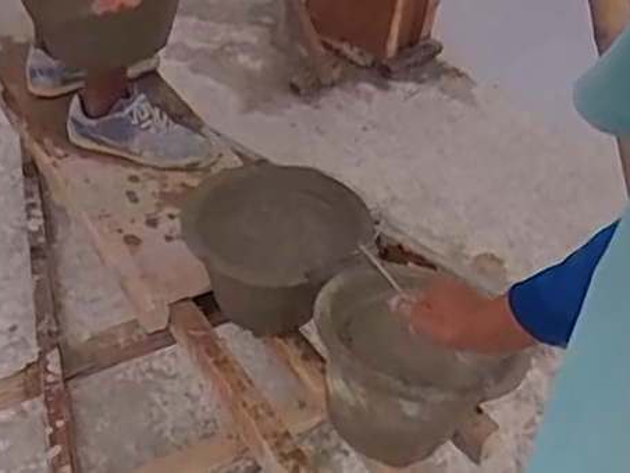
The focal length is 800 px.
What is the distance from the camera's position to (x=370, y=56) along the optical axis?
2623mm

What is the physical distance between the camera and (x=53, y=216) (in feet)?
6.518

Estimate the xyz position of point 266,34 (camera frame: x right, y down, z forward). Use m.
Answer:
(-0.177, -0.734, 2.894)

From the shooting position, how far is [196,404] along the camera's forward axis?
5.394 ft

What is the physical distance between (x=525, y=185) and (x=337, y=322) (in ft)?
4.726

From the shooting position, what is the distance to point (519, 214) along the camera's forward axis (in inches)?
87.43

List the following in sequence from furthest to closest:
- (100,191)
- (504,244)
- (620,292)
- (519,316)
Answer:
(504,244) > (100,191) > (519,316) > (620,292)

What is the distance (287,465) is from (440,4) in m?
1.987

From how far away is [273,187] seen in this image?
1.140 metres

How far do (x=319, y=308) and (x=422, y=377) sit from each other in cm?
14.1

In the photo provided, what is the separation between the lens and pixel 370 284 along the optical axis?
1.010 meters

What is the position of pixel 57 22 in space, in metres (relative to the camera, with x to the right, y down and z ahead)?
(-0.317, -0.263, 0.969)

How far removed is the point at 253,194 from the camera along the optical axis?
113.4cm

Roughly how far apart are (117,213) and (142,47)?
0.336 m

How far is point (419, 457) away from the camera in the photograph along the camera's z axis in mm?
970

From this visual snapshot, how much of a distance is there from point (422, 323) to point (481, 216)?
149.1cm

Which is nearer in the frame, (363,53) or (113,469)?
(113,469)

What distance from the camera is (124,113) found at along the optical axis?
138.4 centimetres

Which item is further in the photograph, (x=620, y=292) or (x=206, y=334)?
(x=206, y=334)

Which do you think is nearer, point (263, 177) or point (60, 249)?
point (263, 177)

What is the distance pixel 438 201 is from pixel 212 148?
35.93 inches

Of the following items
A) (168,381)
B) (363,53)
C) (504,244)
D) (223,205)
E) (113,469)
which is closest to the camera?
(223,205)

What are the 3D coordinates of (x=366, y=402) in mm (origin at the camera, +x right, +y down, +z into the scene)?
(58, 189, 912)
